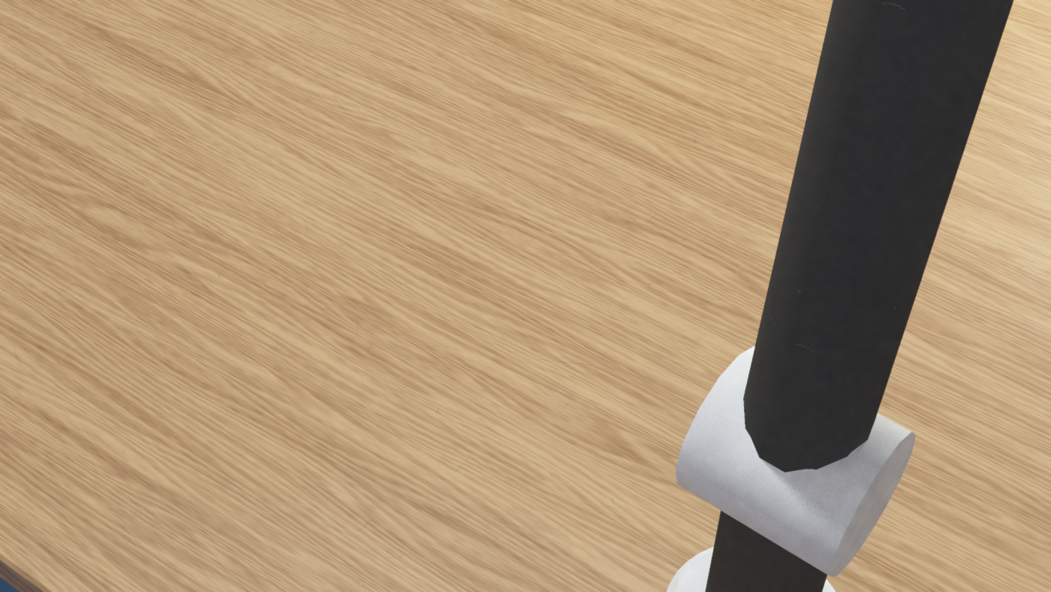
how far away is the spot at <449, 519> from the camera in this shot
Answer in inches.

28.6 inches

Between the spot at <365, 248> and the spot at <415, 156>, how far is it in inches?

3.5 inches

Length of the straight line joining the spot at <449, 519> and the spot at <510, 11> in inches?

17.6 inches

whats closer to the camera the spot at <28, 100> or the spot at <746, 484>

The spot at <746, 484>

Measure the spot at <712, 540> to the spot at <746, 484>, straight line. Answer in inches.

7.4 inches

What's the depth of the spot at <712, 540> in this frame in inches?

28.3 inches

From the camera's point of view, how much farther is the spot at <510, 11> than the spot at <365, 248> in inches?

6.7 inches

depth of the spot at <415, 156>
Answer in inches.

36.2 inches

